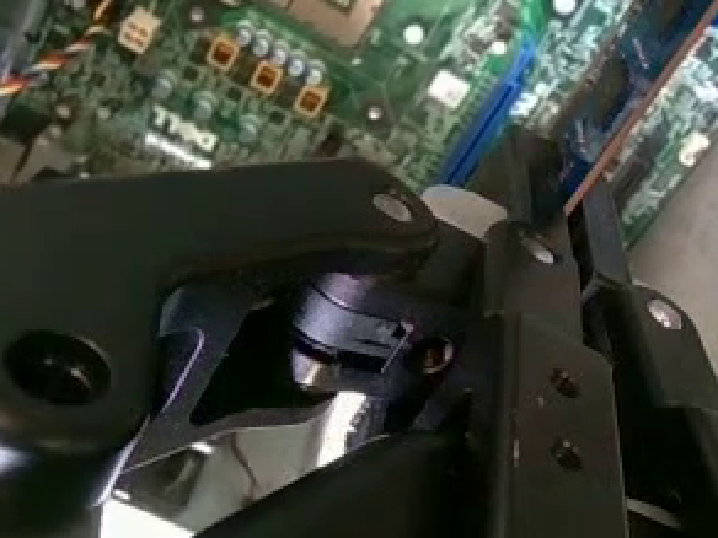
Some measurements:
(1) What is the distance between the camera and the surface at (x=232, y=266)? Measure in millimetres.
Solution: 92
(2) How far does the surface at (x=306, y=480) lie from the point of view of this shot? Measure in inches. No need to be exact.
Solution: 3
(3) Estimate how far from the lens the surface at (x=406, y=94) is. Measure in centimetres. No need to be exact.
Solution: 37
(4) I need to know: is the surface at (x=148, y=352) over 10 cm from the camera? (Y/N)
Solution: N
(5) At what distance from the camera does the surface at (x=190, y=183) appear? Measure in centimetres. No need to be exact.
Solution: 10
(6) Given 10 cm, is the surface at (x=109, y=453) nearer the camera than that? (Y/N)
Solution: Y
